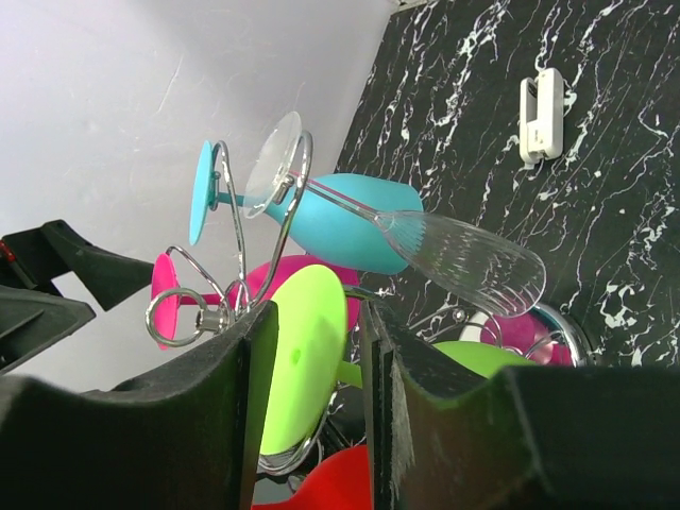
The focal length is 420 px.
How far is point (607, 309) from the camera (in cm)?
38.1
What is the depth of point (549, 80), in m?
0.452
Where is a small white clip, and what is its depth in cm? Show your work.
Pixel: (542, 96)
Opposite edges: (520, 116), (562, 116)
Size in pixels = 562 − 520 = 42 px
Real size ≈ 4.3 cm
Distance from the camera = focal length × real size ÷ size in pixels = 420 × 4.3 ÷ 42 = 43.0 cm
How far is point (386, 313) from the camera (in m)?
0.124
